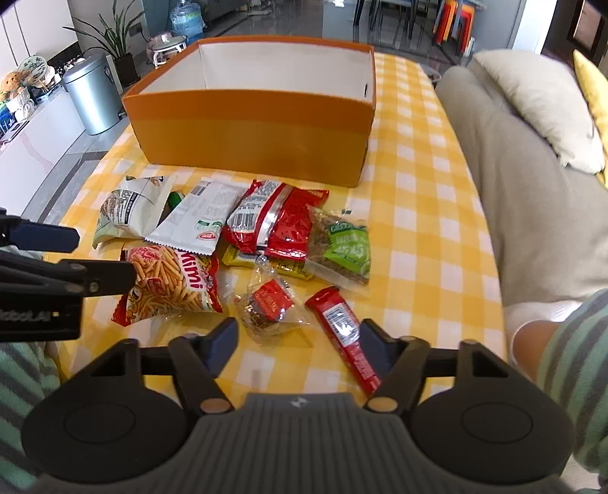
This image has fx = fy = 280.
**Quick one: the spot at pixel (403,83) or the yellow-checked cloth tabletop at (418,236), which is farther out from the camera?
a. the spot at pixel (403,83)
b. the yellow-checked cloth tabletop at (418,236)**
a

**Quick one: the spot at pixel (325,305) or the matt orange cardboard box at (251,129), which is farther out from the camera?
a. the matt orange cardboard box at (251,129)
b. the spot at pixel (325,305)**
a

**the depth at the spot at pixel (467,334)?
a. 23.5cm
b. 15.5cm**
a

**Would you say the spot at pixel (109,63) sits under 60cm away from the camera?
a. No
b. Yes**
a

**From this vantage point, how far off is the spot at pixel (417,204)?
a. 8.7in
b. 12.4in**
b

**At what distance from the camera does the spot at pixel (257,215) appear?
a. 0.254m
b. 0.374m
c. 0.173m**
a

